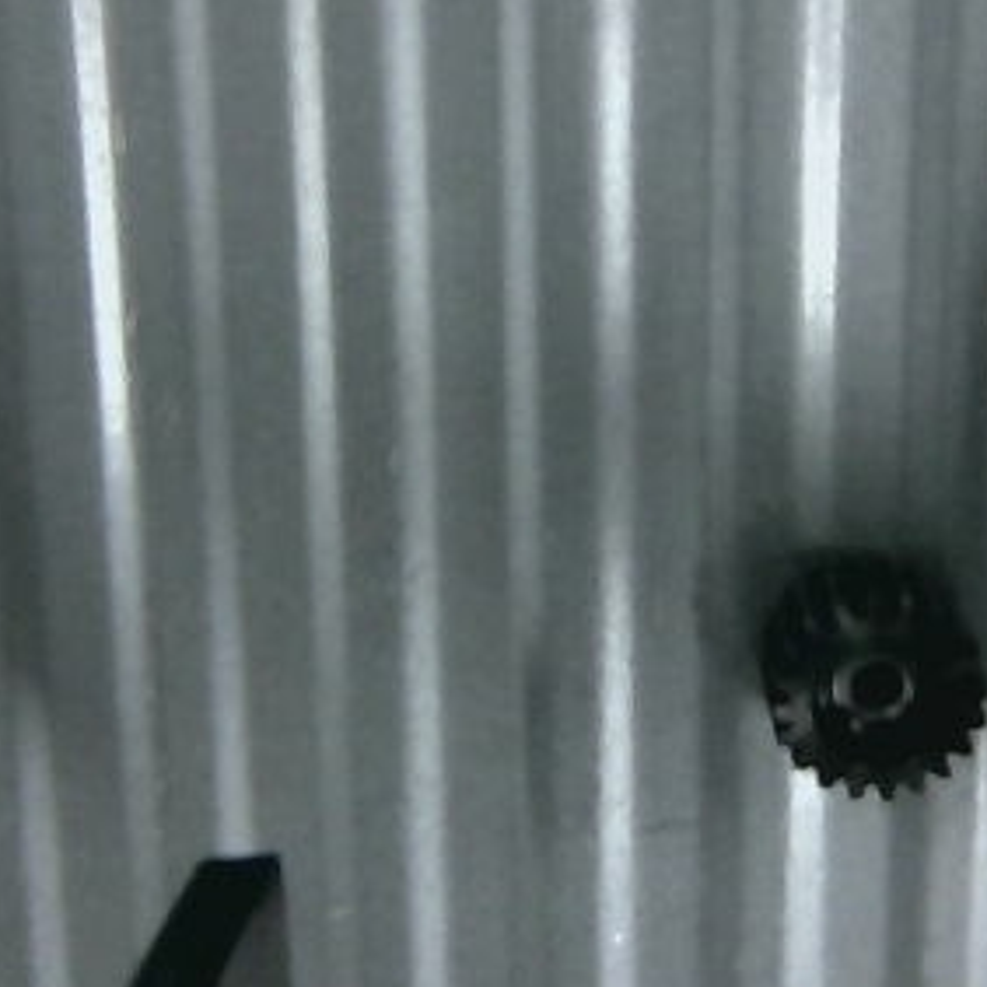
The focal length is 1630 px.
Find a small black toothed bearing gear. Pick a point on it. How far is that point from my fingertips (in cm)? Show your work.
Where the fingertips would meet: pixel (770, 883), depth ≈ 16.0 cm
Small black toothed bearing gear: pixel (873, 680), depth ≈ 15.8 cm
Forward = object depth - fingertip depth = 15.8 - 16.0 = -0.2 cm
Right of the fingertips ≈ 1.0 cm
Down from the fingertips ≈ -2.1 cm
Distance = √(forward² + right² + down²) = √((-0.2)² + 1.0² + (-2.1)²) = 2.3 cm
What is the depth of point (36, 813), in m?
0.168
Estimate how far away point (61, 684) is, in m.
0.166
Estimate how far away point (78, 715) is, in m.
0.166
